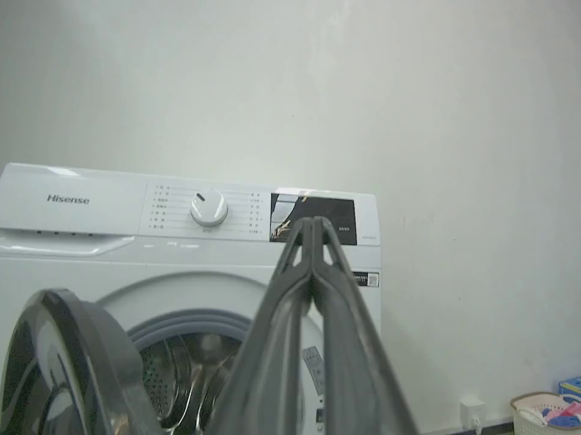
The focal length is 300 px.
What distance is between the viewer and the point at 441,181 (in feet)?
2.733

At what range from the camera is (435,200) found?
2.725 feet

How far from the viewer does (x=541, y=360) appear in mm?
818

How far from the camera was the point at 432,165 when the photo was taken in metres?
0.834

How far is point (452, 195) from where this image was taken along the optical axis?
834mm

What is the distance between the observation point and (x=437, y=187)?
0.832 meters
